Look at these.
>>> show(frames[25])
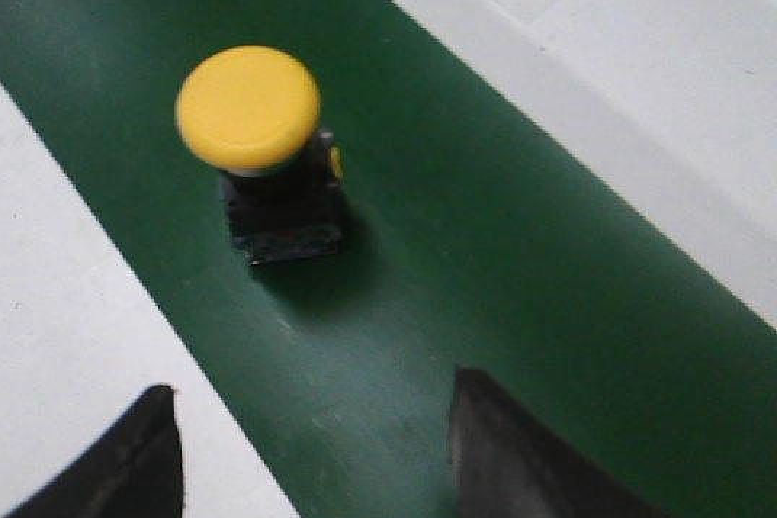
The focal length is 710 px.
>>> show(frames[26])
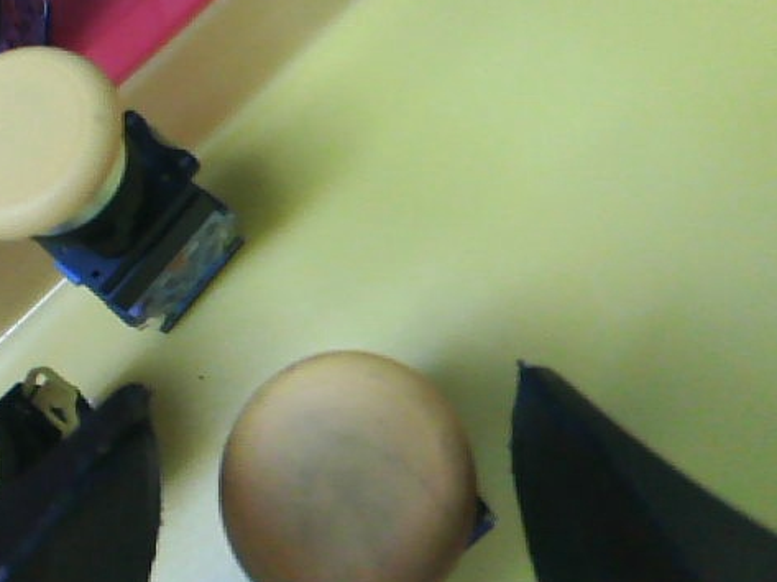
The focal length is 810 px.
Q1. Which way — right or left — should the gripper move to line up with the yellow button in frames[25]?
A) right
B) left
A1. B

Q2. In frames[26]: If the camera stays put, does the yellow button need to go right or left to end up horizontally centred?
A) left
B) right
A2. B

